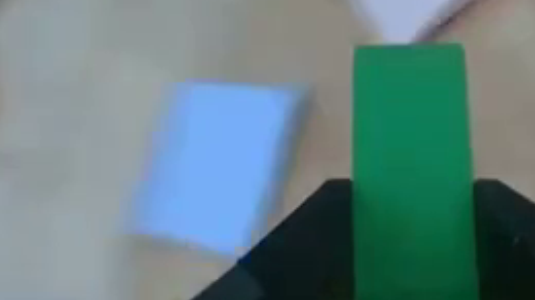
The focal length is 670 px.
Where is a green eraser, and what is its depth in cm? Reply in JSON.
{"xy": [416, 261], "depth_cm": 10.3}
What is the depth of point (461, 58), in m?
0.12
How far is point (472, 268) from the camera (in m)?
0.10
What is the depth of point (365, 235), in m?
0.10
